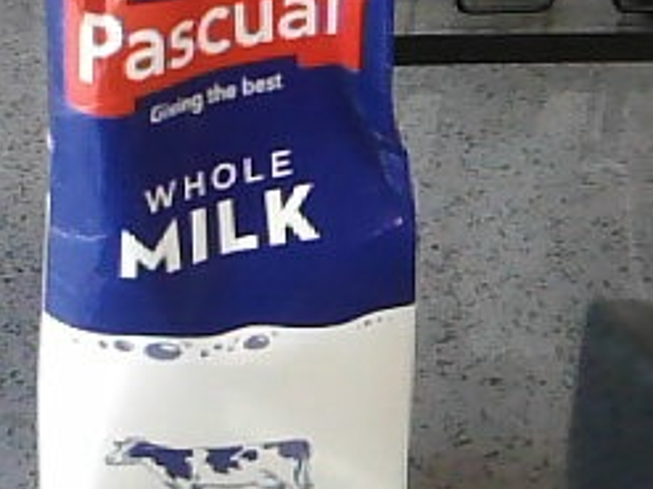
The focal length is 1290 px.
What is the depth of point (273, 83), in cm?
21.6
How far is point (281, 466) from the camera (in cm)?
24.8
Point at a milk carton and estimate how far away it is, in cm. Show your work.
Pixel: (231, 225)
Opposite edges: (50, 206), (409, 205)
Apparent size = √((409 − 50)² + (206 − 205)²) = 359 px
True size ≈ 6.3 cm
Distance = focal length × true size ÷ apparent size = 1290 × 6.3 ÷ 359 = 22.6 cm
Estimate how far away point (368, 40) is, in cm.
21.8
